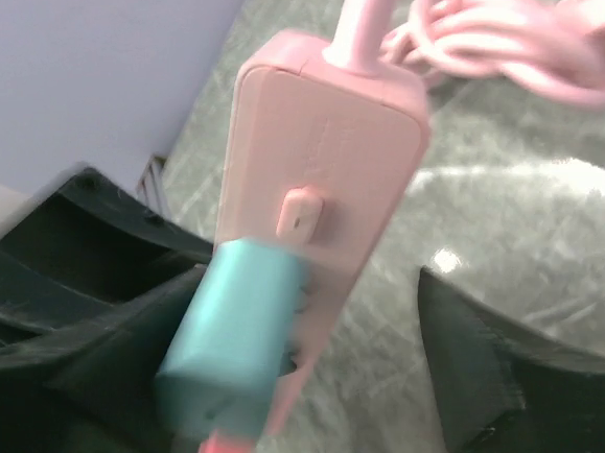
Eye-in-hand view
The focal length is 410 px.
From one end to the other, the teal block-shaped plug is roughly 5.4 cm.
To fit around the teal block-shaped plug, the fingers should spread 2.9 cm.
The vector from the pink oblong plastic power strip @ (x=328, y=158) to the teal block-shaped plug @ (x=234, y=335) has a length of 4.9 cm.
